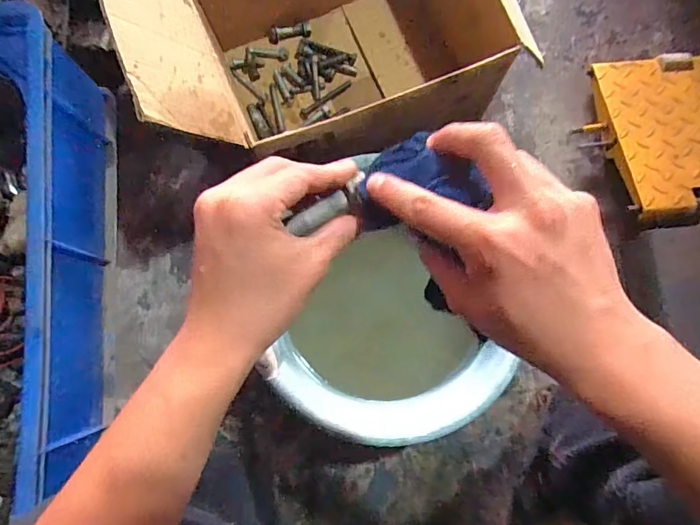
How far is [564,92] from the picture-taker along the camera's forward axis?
2.785 ft

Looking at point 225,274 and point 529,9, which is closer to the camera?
point 225,274

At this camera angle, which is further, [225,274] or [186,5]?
[186,5]

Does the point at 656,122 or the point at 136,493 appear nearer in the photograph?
the point at 136,493

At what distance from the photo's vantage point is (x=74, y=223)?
0.526 meters

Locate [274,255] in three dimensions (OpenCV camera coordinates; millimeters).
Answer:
(-40, -4, 247)

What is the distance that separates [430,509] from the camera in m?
0.739

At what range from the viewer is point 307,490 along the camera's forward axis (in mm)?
742

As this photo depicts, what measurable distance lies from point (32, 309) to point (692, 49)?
1100 mm

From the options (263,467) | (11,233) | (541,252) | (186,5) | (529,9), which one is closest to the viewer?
(541,252)

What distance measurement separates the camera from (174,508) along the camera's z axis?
249 mm

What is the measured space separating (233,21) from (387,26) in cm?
27.8

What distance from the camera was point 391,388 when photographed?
2.608 feet

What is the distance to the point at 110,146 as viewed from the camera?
63.1 cm

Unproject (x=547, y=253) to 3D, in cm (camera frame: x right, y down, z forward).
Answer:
(9.2, -0.4, 21.6)

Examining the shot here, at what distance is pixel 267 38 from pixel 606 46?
0.632 meters

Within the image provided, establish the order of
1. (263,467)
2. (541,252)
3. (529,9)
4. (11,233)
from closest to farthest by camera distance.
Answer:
(541,252) < (11,233) < (263,467) < (529,9)

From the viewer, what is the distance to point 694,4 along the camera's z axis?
2.725ft

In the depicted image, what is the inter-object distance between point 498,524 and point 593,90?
2.454 feet

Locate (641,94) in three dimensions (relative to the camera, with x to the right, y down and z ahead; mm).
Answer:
(500, -288, 800)

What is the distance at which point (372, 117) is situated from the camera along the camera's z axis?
2.112 ft

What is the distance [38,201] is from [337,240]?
1.172 feet

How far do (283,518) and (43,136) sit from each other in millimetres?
619
